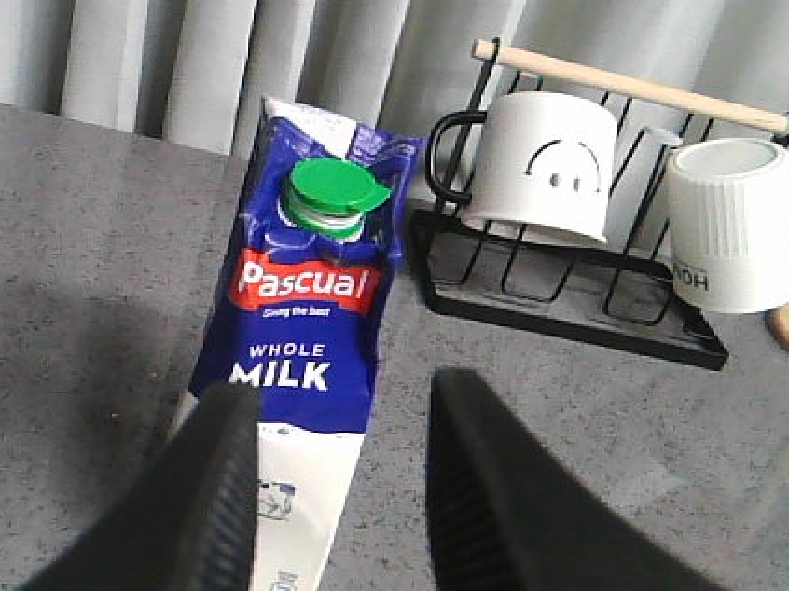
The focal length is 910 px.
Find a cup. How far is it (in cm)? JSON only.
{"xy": [732, 202], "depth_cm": 59.2}
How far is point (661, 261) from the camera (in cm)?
78.0
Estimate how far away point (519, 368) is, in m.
0.609
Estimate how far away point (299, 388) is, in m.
0.328
